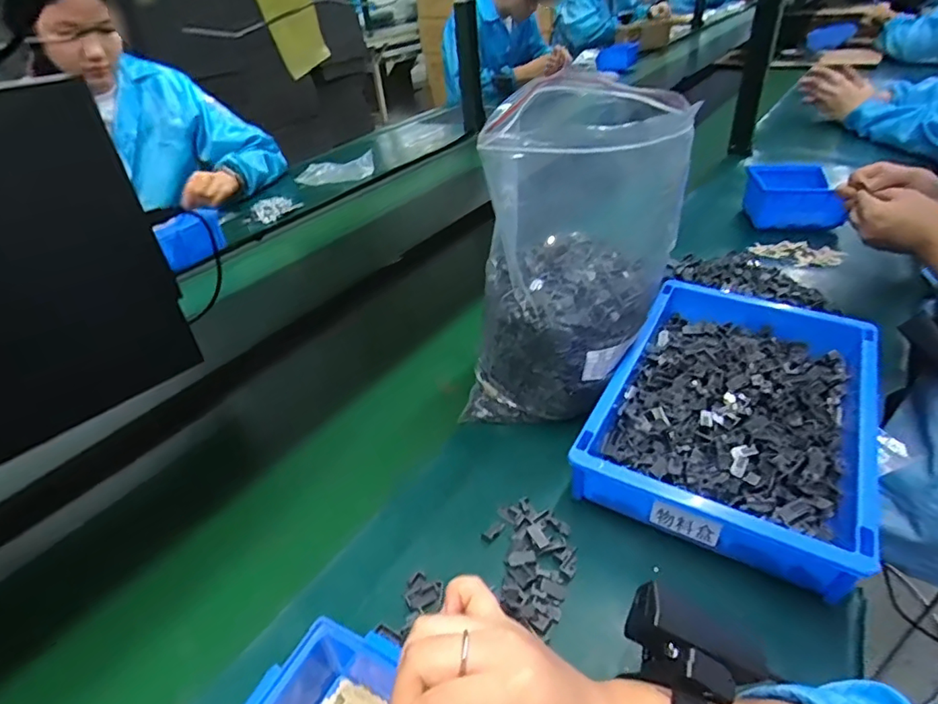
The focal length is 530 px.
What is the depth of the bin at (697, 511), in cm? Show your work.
Edge pixels: (667, 281), (841, 600)
True size ≈ 34.2 cm
Size in pixels = √((841 - 667)² + (600 - 281)²) = 363 px
Distance from the camera = focal length × true size / size in pixels = 530 × 34.2 / 363 = 49.9 cm
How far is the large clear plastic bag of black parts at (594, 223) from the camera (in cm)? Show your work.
Edge pixels: (588, 69), (538, 422)
True size ≈ 33.5 cm
Size in pixels = √((588 - 538)² + (422 - 69)²) = 357 px
Distance from the camera = focal length × true size / size in pixels = 530 × 33.5 / 357 = 49.7 cm
